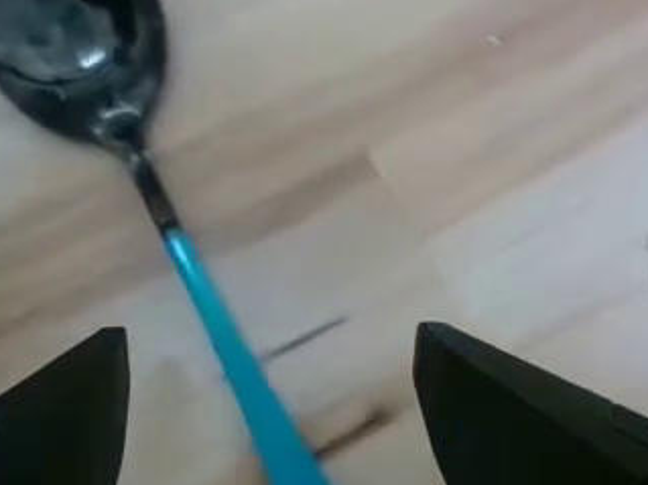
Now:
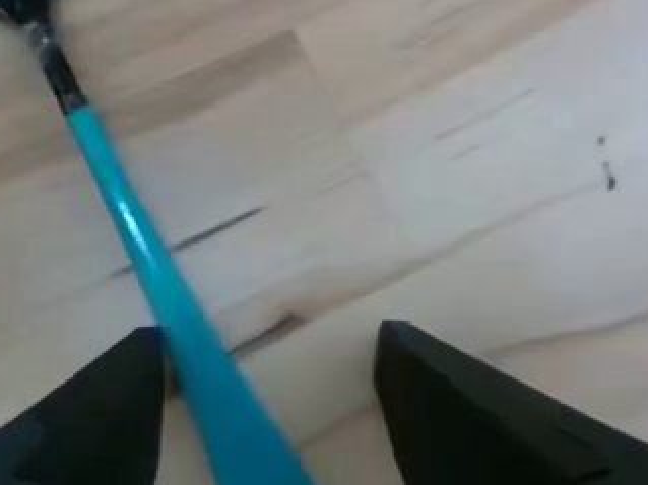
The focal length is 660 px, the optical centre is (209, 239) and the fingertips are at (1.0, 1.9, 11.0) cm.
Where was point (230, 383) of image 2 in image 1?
[307, 469]
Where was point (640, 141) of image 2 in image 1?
out of view
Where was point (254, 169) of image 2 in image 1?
[335, 282]
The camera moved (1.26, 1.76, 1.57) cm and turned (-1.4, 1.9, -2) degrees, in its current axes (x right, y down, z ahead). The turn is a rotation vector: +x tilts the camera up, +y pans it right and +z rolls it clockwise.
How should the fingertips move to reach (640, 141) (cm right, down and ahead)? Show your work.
In image 1: out of view, so can't triangulate
Estimated depth: about 10.8 cm
Right of the camera = (x - centre x) * depth / focal length = (640 - 209) * 10.8 / 660 = 7.1 cm
Down from the camera = (y - centre y) * depth / focal length = (141 - 239) * 10.8 / 660 = -1.6 cm
Offset = (right, down, depth) - fingertips = (7.1, -1.6, 10.8) - (1.0, 1.9, 11.0) = (6.1, -3.5, -0.2) cm
If I closed now, would that point be between the fingertips? no
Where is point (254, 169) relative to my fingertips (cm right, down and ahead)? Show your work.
In image 1: (335, 282)
Lens distortion: small
Without the rotation = (335, 282) rotated by (1.4, -1.9, 2) degrees = (311, 270)
Parallax in y = 270 - 169 = 101 px
Pixels from centre = 270 - 239 = 31 px
Depth = (focal length * move down - pixels from centre * move ahead) / parallax = (660 * 1.76 - 31 * 1.57) / 101 = (1161.6 - 48.67) / 101 = 1112.93 / 101 = 11.0 cm
Right of the camera = (x - centre x) * depth / focal length = (254 - 209) * 11.0 / 660 = 0.8 cm
Down from the camera = (y - centre y) * depth / focal length = (169 - 239) * 11.0 / 660 = -1.2 cm
Offset = (right, down, depth) - fingertips = (0.8, -1.2, 11.0) - (1.0, 1.9, 11.0) = (-0.2, -3.1, 0.0) cm
If I closed now, would that point be between the fingertips? no
